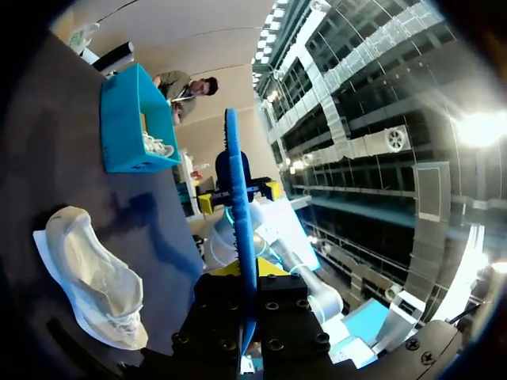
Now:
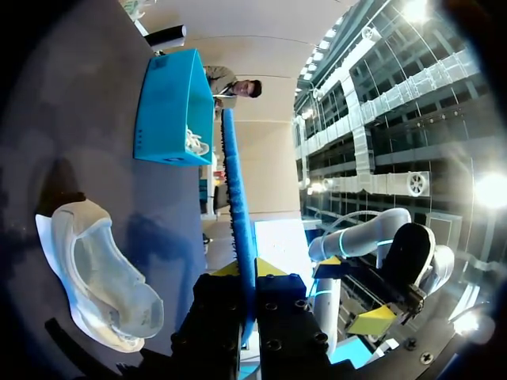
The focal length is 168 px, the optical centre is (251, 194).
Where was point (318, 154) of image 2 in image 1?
[292, 133]
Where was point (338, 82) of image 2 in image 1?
[296, 59]
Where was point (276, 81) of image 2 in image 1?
[231, 71]
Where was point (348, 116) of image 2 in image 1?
[313, 89]
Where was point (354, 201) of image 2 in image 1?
[338, 170]
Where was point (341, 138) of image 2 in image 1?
[310, 112]
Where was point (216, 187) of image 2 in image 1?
[197, 187]
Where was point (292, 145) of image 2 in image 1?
[264, 130]
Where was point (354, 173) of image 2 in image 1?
[331, 143]
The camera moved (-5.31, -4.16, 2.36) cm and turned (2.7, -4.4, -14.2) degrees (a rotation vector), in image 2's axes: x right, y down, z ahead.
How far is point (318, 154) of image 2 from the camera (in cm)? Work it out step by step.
Same point in image 1: (292, 133)
Lens distortion: too large to triangulate
Depth: about 655.0 cm
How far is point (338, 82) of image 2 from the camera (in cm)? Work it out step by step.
Same point in image 1: (296, 59)
Lens distortion: too large to triangulate
Depth: about 432.1 cm
